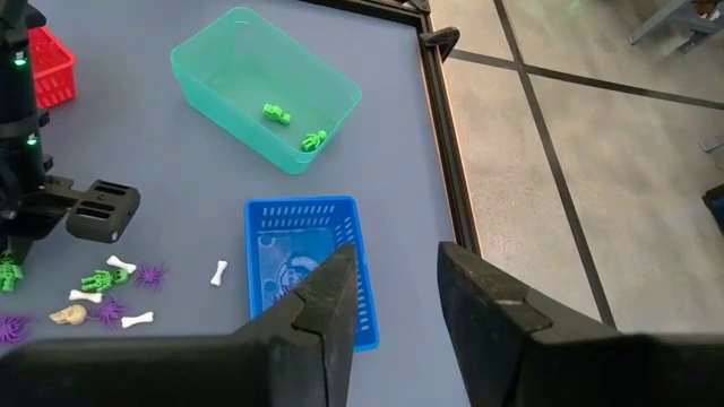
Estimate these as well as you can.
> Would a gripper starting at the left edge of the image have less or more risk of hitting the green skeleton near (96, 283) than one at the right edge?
more
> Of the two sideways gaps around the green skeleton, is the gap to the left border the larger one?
no
